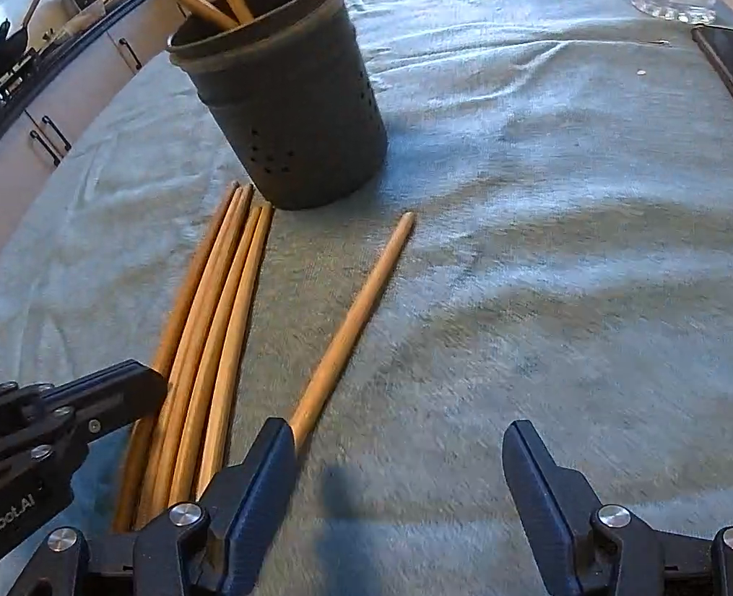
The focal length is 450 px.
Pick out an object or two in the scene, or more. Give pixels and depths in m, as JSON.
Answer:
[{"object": "dark perforated utensil cup", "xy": [289, 102], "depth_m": 0.166}, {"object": "single chopstick", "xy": [354, 319], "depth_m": 0.167}, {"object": "grey-green towel", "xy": [622, 283], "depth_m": 0.144}]

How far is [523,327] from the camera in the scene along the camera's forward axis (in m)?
0.148

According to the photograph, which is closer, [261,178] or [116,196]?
[261,178]

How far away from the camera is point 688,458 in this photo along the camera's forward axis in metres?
0.104

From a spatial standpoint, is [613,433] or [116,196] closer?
[613,433]

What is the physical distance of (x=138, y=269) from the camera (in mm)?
235

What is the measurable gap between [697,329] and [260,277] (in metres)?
0.182

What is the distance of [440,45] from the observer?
0.912ft

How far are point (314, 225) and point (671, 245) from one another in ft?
0.520

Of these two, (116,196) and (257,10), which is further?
(116,196)

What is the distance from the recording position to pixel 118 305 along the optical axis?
0.735ft

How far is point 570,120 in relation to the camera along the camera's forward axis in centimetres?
19.9

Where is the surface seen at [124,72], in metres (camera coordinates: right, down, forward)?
(-0.753, -0.692, 1.089)

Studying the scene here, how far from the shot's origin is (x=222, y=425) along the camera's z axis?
157 millimetres

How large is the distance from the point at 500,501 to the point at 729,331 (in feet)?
0.337

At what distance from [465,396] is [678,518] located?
3.22 inches

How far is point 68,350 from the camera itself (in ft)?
0.720

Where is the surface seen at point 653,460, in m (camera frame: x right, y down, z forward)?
(0.087, 0.050, 0.109)
